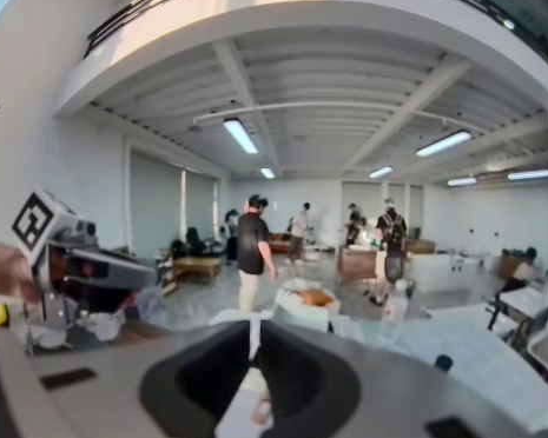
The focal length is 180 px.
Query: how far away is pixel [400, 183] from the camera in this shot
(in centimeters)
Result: ~541 cm
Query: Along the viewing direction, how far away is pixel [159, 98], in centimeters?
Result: ~172 cm
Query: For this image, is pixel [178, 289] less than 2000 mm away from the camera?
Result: No
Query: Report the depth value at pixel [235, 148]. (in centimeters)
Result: ~389 cm
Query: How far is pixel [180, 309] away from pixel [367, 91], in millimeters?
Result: ~3930 mm
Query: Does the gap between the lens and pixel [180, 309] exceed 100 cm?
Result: Yes
